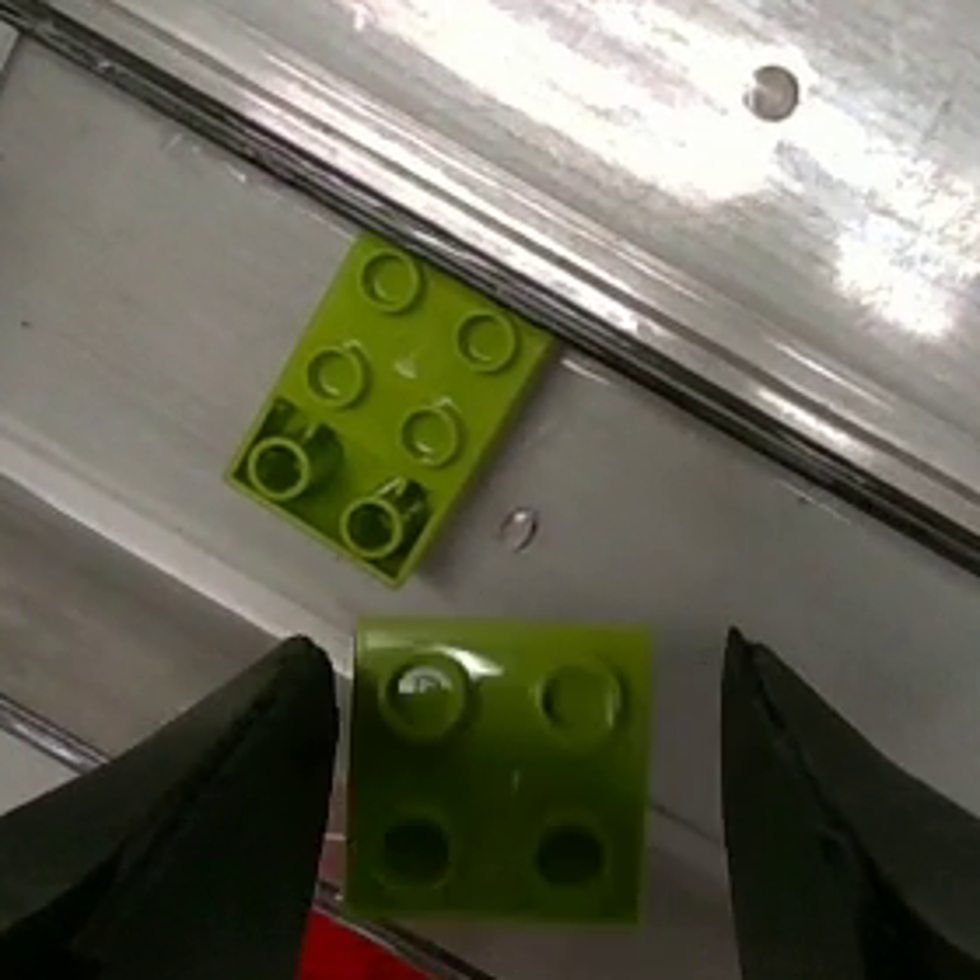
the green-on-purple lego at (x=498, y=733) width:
3 centimetres.
